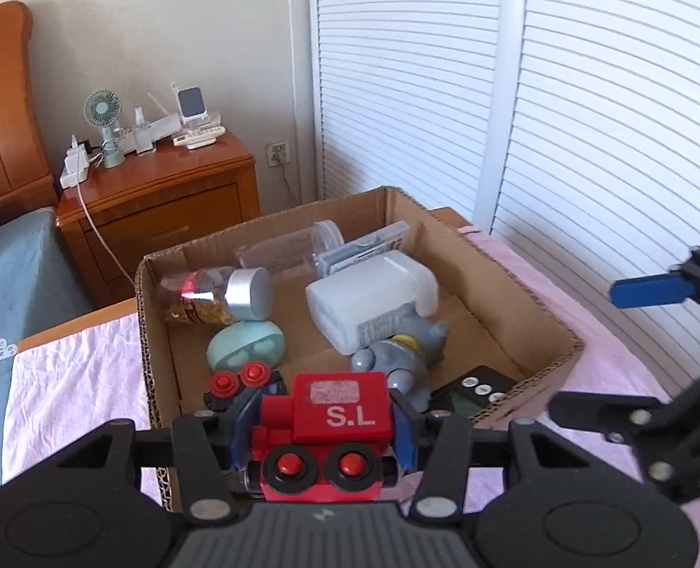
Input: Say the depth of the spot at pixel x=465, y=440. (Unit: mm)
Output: Its depth is about 84mm.
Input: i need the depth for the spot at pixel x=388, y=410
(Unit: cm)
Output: I'd say 12.8cm.
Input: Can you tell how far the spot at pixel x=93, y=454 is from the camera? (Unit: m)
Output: I'd say 0.071m.
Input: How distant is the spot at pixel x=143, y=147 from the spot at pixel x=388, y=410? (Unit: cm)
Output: Roughly 101.7cm in a straight line.
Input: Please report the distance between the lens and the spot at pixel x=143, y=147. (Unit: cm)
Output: Looks like 87.2cm.
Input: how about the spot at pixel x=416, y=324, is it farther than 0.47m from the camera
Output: No.
